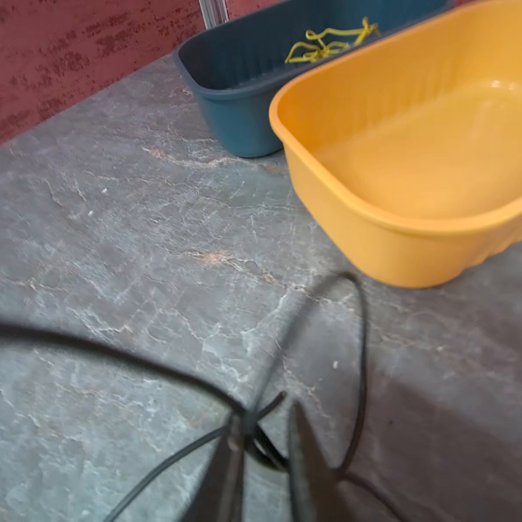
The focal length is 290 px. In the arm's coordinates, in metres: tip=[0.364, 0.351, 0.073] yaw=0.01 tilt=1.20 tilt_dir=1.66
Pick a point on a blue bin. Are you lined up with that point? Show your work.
Blue bin: pixel (233, 68)
Where the gripper would land if lowered straight down: (283, 454)
Error right in the picture: about -0.030 m
Error up in the picture: about 0.357 m
Picture right, in the arm's axes = (cos(yaw), sin(yaw)) = (cos(0.01), sin(0.01)) = (1.000, 0.010)
Picture up, in the arm's axes = (-sin(yaw), cos(yaw)) = (-0.010, 1.000)
Move = error right * picture right + error up * picture up = -0.030 * (1.000, 0.010) + 0.357 * (-0.010, 1.000) = (-0.034, 0.357) m
Target = tip + move = (0.364, 0.351) + (-0.034, 0.357) = (0.330, 0.708) m
Length of the move = sqrt((-0.034)^2 + 0.357^2) = 0.359 m
Lined up (within 0.02 m)? 0.359 >= 0.02, so no
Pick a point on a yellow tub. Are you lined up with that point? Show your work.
Yellow tub: pixel (454, 135)
Where the gripper would land if lowered straight down: (283, 454)
Error right in the picture: about 0.156 m
Error up in the picture: about 0.202 m
Picture right, in the arm's axes = (cos(yaw), sin(yaw)) = (cos(0.01), sin(0.01)) = (1.000, 0.010)
Picture up, in the arm's axes = (-sin(yaw), cos(yaw)) = (-0.010, 1.000)
Move = error right * picture right + error up * picture up = 0.156 * (1.000, 0.010) + 0.202 * (-0.010, 1.000) = (0.154, 0.204) m
Target = tip + move = (0.364, 0.351) + (0.154, 0.204) = (0.518, 0.555) m
Length of the move = sqrt(0.154^2 + 0.204^2) = 0.256 m
Lined up (within 0.02 m)? 0.256 >= 0.02, so no
